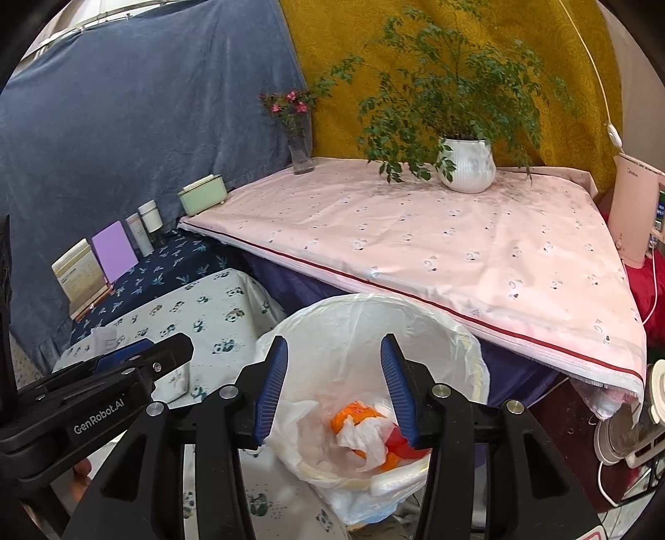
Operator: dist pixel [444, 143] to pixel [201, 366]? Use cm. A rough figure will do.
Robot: The distance is about 64 centimetres.
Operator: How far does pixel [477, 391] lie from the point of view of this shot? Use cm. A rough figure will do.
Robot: That's 20 centimetres.
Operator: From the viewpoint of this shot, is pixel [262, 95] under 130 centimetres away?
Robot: Yes
